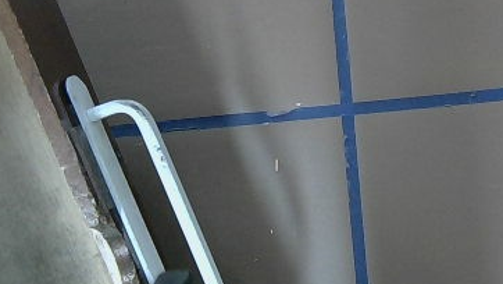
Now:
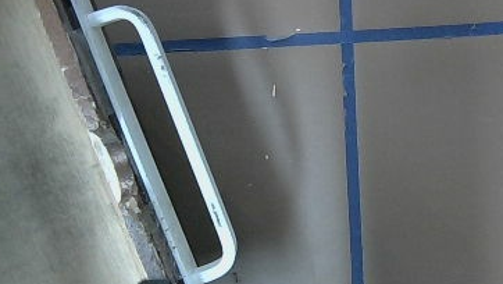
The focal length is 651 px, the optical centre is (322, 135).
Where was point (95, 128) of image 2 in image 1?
[95, 224]
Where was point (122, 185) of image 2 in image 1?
[124, 279]
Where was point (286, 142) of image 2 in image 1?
[291, 216]
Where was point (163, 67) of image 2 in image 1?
[162, 158]
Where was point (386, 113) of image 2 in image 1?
[390, 183]
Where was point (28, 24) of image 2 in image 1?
[30, 118]
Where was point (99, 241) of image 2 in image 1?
out of view
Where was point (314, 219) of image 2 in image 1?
out of view
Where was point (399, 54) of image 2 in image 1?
[400, 125]
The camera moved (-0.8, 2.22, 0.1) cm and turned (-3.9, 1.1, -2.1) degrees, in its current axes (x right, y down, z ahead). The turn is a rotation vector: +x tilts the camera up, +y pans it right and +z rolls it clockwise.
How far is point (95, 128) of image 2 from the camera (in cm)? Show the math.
Match in image 1: (95, 224)
Lens distortion: small
Without the rotation = (95, 224) rotated by (3.9, -1.1, 2.1) degrees = (80, 171)
Disparity in y = 171 - 128 = 43 px
Pixels from centre = 171 - 135 = 36 px
Depth = (focal length * move down - pixels from centre * move ahead) / disparity = (651 * 2.22 - 36 * 0.1) / 43 = (1445.22 - 3.6) / 43 = 1441.62 / 43 = 33.5 cm
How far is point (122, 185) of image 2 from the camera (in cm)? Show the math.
Match in image 1: (124, 279)
Lens distortion: small
Without the rotation = (124, 279) rotated by (3.9, -1.1, 2.1) degrees = (108, 226)
Disparity in y = 226 - 185 = 41 px
Pixels from centre = 226 - 135 = 91 px
Depth = (focal length * move down - pixels from centre * move ahead) / disparity = (651 * 2.22 - 91 * 0.1) / 41 = (1445.22 - 9.1) / 41 = 1436.12 / 41 = 35.0 cm
